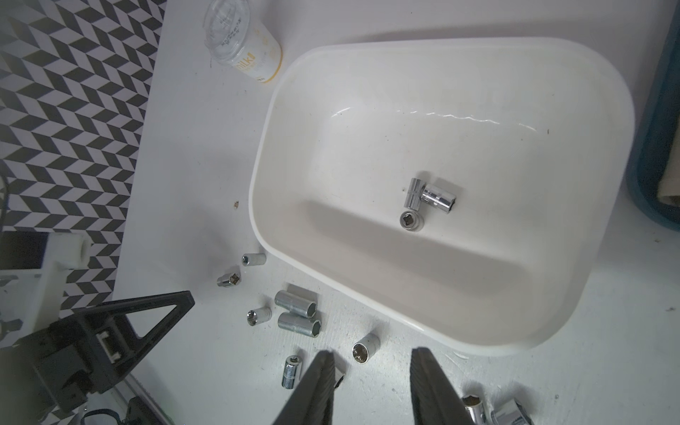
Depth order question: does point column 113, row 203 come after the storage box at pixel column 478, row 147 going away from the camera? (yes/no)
Yes.
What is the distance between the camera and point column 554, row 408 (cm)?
About 16cm.
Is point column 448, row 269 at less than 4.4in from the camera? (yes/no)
No.
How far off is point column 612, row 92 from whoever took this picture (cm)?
About 11cm.
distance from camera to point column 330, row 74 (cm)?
About 21cm.
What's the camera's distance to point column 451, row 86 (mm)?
About 173mm.
